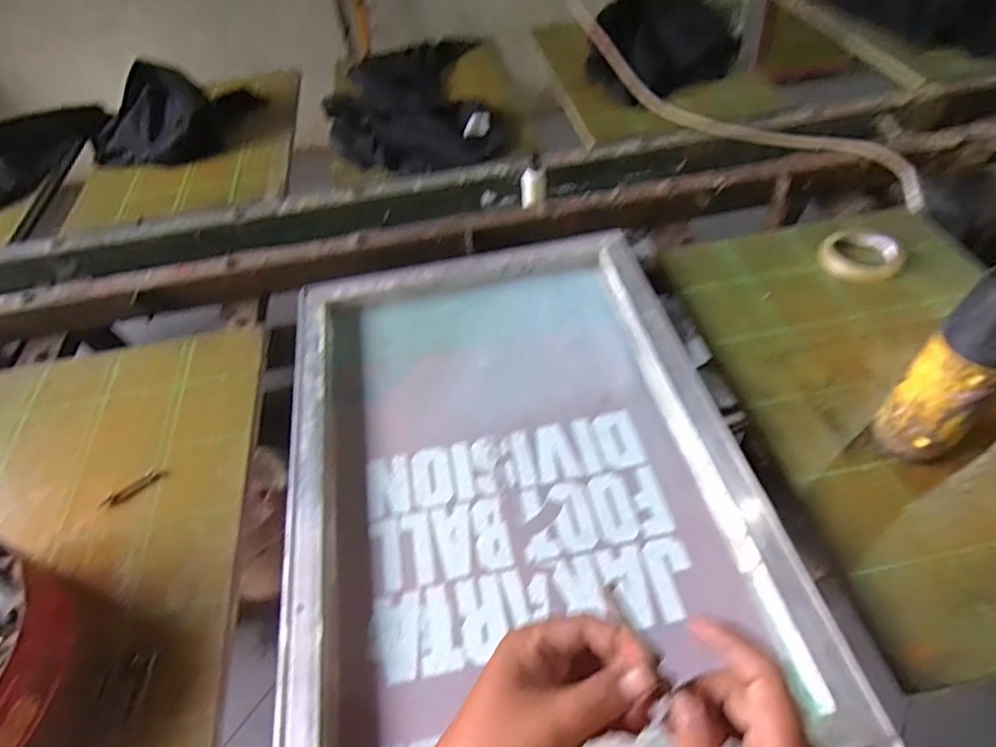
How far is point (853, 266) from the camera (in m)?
0.817
